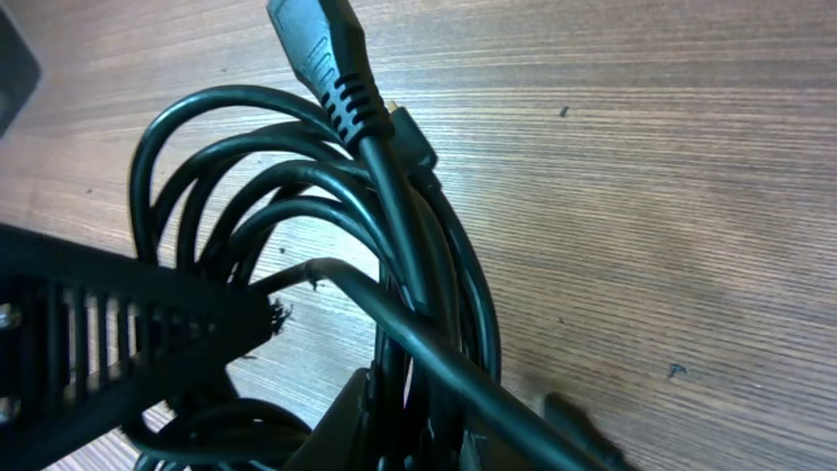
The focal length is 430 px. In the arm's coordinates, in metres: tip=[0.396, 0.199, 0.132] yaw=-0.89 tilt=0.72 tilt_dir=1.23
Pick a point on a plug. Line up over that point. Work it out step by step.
Plug: at (318, 26)
Going straight down, the gripper lands at: (413, 390)
Error right in the image ≈ -0.016 m
Error up in the image ≈ 0.081 m
Image right, in the arm's axes = (cos(yaw), sin(yaw)) = (cos(-0.89), sin(-0.89)) = (0.629, -0.777)
Image up, in the arm's axes = (-sin(yaw), cos(yaw)) = (0.777, 0.629)
Move = error right × image right + error up × image up = -0.016 × (0.629, -0.777) + 0.081 × (0.777, 0.629) = (0.053, 0.063) m
Goal = tip + move = (0.396, 0.199) + (0.053, 0.063) = (0.449, 0.262) m
Length of the move = √(0.053² + 0.063²) = 0.082 m
Lined up already (within 0.02 m)? 0.082 ≥ 0.02, so no
